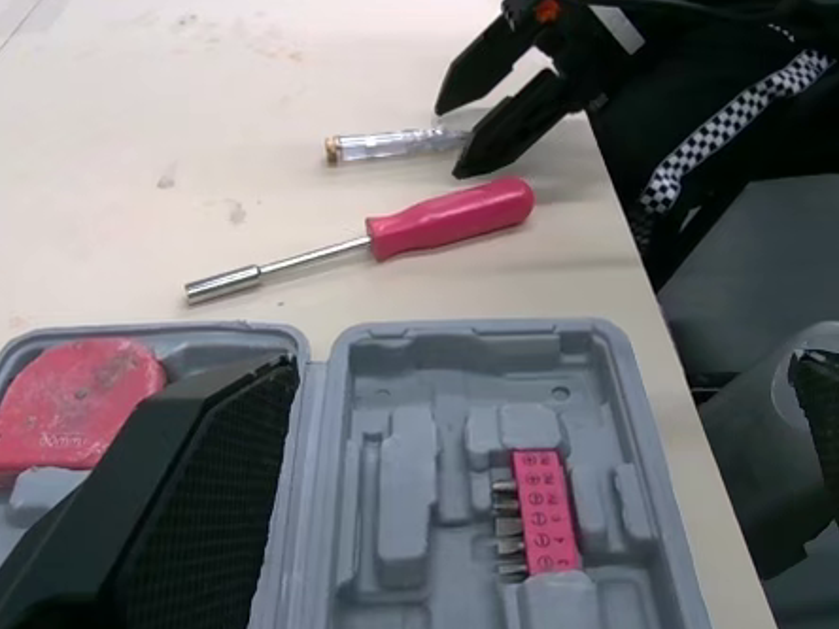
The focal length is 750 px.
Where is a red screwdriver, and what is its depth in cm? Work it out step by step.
Position in the image: (439, 221)
Endpoints: (185, 294), (534, 194)
Apparent size = √((534 − 185)² + (294 − 194)²) = 363 px
True size ≈ 17.0 cm
Depth = focal length × true size ÷ apparent size = 750 × 17.0 ÷ 363 = 35.1 cm
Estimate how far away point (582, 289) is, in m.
0.35
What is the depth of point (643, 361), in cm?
32.0
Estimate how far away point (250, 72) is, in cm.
50.3
